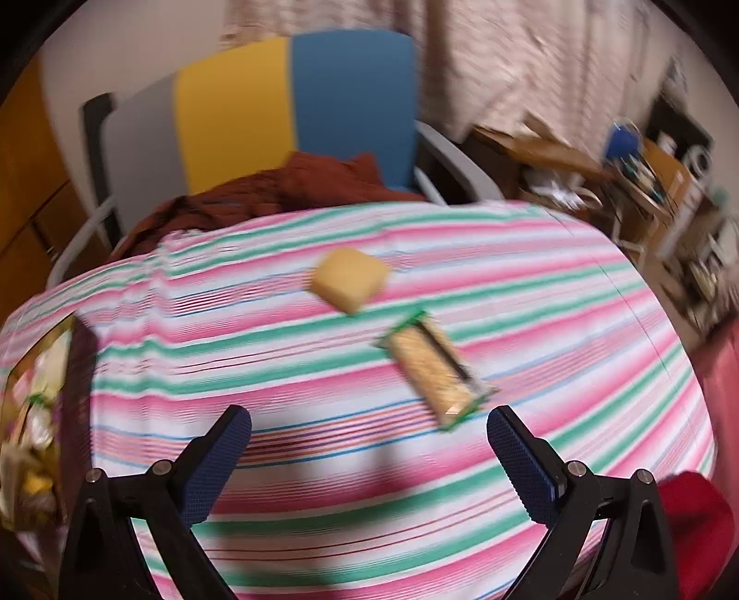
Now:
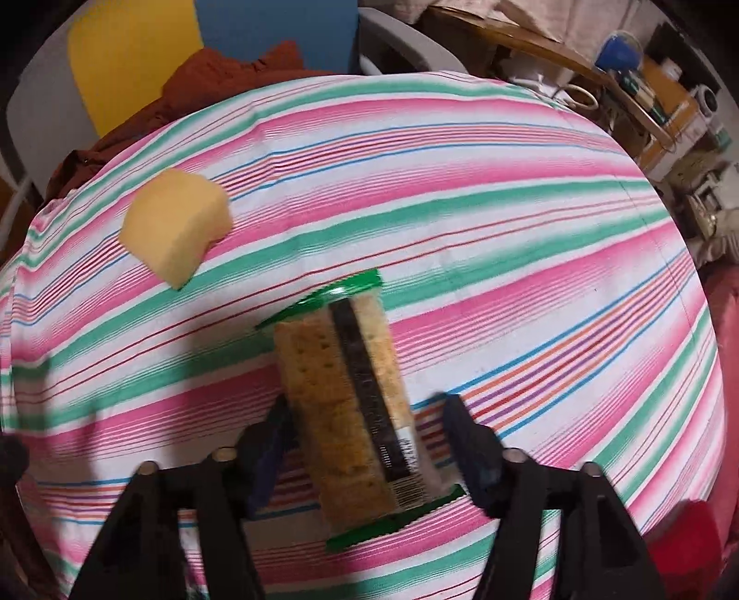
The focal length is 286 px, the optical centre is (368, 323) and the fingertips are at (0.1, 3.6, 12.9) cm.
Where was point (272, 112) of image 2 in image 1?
[392, 224]
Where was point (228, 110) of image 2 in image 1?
[358, 213]
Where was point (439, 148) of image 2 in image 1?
[489, 257]
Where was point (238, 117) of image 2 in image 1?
[366, 220]
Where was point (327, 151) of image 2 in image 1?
[429, 254]
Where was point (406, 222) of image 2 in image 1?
[474, 298]
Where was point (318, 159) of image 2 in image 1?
[424, 258]
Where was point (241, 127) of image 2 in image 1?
[372, 229]
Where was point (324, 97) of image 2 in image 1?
[422, 220]
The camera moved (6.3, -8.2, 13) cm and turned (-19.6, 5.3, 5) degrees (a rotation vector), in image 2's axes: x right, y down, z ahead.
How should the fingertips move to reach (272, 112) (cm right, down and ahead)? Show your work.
Same point in image 1: (392, 224)
Lens distortion: too large to triangulate
Depth by eye ≈ 18.0 cm
Right of the camera ≈ -8.0 cm
Down from the camera ≈ -17.6 cm
Offset = (right, down, depth) - fingertips = (-8.0, -17.6, 18.0) - (0.1, 3.6, 12.9) = (-8.1, -21.2, 5.1) cm
If I closed now, would that point be between the fingertips? no
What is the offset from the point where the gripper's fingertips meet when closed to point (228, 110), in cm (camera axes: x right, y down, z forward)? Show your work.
Same point in image 1: (358, 213)
Lens distortion: too large to triangulate
Depth by eye ≈ 18.1 cm
Right of the camera ≈ -12.7 cm
Down from the camera ≈ -19.4 cm
Offset = (right, down, depth) - fingertips = (-12.7, -19.4, 18.1) - (0.1, 3.6, 12.9) = (-12.8, -23.0, 5.2) cm
If I closed now, would that point be between the fingertips? no
